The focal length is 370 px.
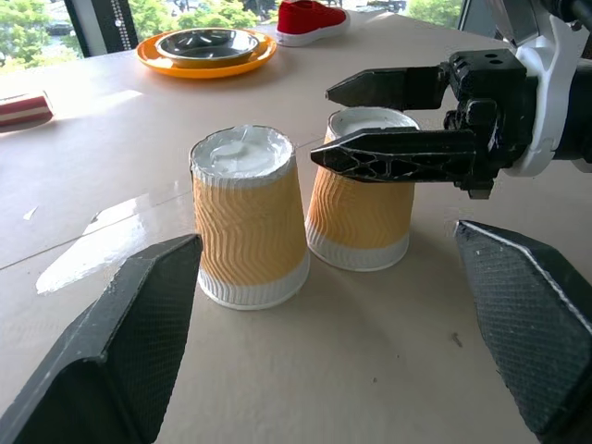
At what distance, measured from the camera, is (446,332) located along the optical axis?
0.673 ft

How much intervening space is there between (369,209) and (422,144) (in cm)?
6.1

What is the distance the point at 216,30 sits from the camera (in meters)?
0.576

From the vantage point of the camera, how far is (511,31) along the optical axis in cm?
17.5

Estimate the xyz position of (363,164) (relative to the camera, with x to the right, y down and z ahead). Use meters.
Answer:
(0.034, -0.030, 0.187)

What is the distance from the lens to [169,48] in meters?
0.532

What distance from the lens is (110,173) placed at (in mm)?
335

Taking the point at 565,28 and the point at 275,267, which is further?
the point at 275,267

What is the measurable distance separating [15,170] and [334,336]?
0.335 meters

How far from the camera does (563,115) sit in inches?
6.45

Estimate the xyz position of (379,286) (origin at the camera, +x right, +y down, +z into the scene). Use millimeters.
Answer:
(52, 40, 230)

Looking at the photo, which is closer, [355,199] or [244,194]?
[244,194]

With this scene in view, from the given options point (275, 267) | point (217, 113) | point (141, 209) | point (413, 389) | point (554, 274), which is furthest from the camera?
point (217, 113)

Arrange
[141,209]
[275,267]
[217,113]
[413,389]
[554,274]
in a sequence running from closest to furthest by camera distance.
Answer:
[554,274]
[413,389]
[275,267]
[141,209]
[217,113]

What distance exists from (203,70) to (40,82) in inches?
8.88

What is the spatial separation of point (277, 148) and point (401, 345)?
128 millimetres

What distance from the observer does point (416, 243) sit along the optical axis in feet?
0.844

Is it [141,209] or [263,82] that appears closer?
[141,209]

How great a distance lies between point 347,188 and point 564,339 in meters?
0.161

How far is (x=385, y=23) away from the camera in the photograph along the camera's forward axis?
73.7 centimetres

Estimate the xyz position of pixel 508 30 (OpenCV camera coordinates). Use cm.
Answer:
(10.6, -9.6, 17.9)

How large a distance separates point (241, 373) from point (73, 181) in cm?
24.8

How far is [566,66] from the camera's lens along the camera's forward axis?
0.157 m
